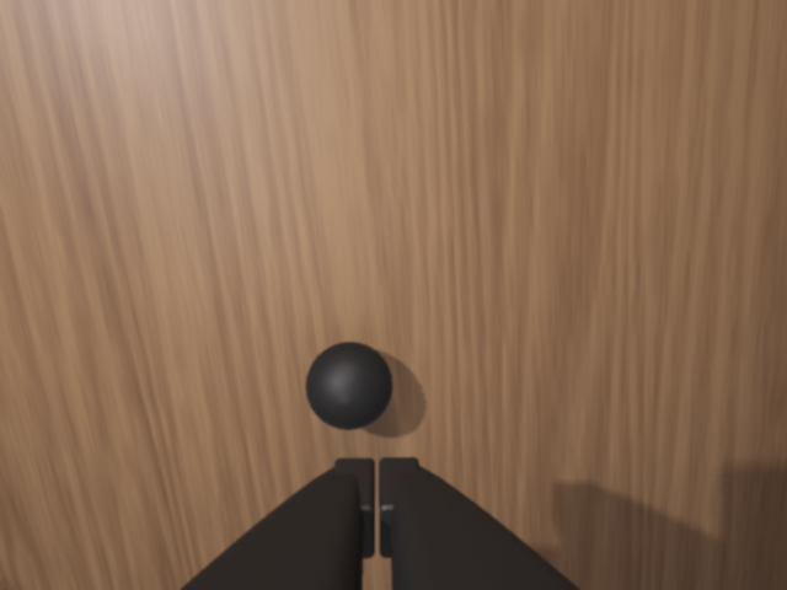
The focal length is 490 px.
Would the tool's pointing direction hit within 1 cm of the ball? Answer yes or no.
No.
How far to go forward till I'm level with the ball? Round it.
10 cm.
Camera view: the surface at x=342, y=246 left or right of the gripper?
Left.
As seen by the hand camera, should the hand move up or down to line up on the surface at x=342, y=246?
Up.
